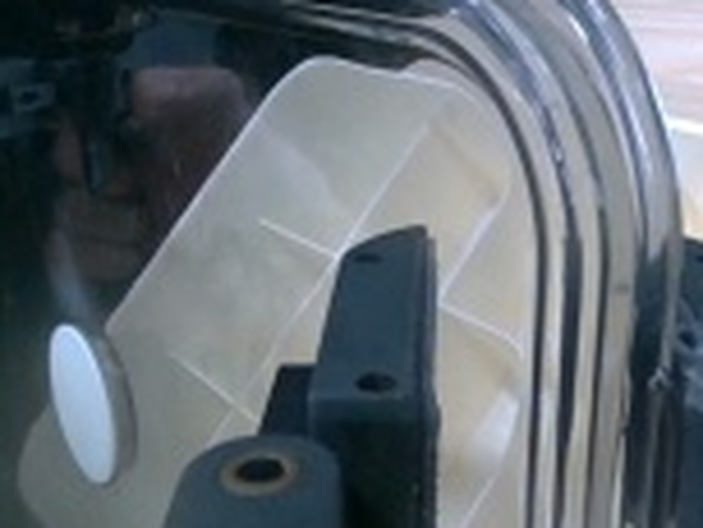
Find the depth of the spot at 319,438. About 7.5 cm
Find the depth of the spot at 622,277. About 8.5 cm
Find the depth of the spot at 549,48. About 8.6 cm
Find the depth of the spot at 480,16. About 9.0 cm
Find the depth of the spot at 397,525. About 7.6 cm
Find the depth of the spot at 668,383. About 8.5 cm
